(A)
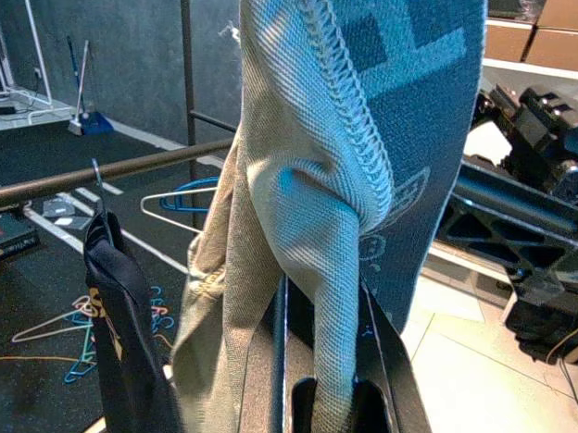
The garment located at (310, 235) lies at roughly 6.8 cm from the camera.
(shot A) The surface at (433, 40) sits 7.3 cm from the camera.
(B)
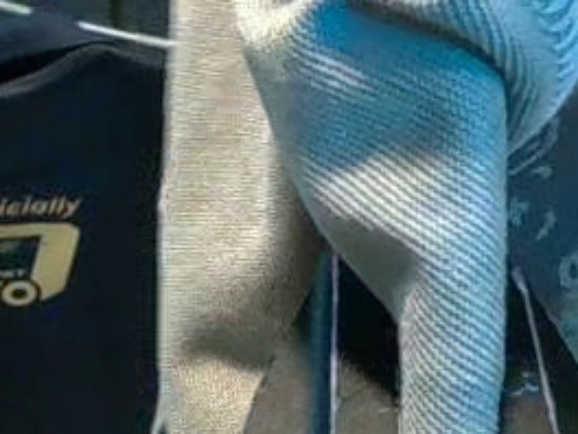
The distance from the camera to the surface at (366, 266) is 7.2 cm.
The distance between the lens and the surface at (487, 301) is 6.7 cm.
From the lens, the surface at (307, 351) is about 7.7 cm away.
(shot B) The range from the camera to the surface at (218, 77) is 11.1 cm.
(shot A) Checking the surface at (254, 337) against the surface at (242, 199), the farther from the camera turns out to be the surface at (242, 199).
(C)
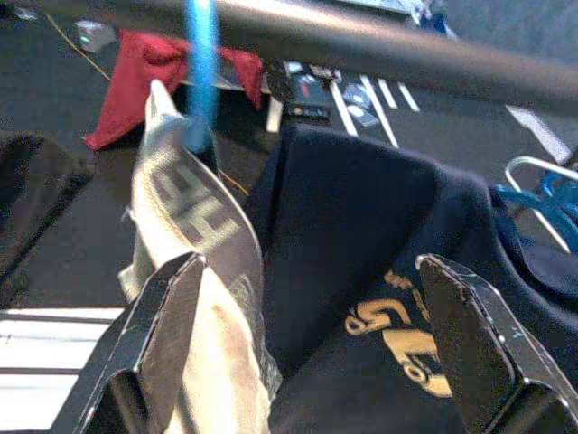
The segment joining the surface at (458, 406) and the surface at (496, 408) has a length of 1.8 cm.
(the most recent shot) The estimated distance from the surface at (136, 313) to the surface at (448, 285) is 7.7 cm.
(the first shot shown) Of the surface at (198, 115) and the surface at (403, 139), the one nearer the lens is the surface at (403, 139).
